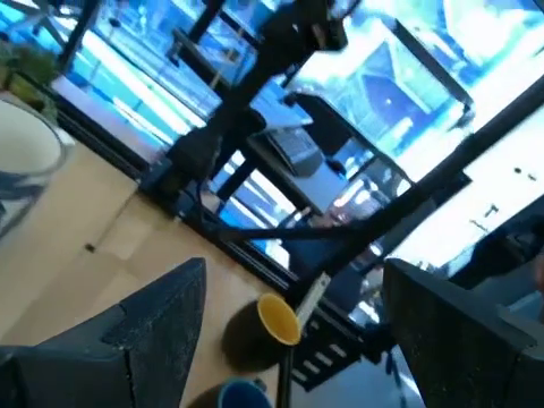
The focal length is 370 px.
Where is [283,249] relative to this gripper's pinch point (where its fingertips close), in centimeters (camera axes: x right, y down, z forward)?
(2.4, 10.0, 85.7)

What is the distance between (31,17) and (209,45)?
2000 mm

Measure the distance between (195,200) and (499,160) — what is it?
327.4cm

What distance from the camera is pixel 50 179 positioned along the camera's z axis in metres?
0.278

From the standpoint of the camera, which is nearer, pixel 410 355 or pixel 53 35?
pixel 410 355

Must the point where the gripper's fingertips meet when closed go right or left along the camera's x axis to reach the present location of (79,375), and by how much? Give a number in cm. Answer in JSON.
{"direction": "left", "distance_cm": 3.1}

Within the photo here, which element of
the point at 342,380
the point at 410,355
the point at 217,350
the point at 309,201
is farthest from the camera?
the point at 342,380

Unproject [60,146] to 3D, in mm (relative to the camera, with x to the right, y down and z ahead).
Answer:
(-173, -47, 293)

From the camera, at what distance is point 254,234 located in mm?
789

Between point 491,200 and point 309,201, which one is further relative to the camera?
point 491,200

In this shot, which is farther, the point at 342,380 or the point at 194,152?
the point at 342,380

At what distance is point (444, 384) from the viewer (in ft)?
0.252

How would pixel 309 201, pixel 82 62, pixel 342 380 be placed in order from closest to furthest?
1. pixel 309 201
2. pixel 342 380
3. pixel 82 62

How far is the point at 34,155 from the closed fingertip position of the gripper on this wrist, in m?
0.252

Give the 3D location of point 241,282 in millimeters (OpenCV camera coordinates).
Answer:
(-64, 167, 776)

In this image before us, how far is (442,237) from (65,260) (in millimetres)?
3778

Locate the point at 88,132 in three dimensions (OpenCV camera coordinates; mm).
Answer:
(-375, -147, 736)

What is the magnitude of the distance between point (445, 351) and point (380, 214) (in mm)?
685

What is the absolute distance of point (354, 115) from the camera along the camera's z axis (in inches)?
144.13

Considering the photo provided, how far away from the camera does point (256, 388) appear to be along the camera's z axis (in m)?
0.451

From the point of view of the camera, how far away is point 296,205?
123.1cm

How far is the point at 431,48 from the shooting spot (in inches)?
134.66

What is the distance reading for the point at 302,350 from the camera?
90.3cm

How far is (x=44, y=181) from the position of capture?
0.892 feet

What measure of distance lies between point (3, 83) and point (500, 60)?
397.7 cm

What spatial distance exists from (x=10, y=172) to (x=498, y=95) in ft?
13.638

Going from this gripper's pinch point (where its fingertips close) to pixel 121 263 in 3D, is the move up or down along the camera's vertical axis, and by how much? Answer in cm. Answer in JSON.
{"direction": "down", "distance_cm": 7.6}
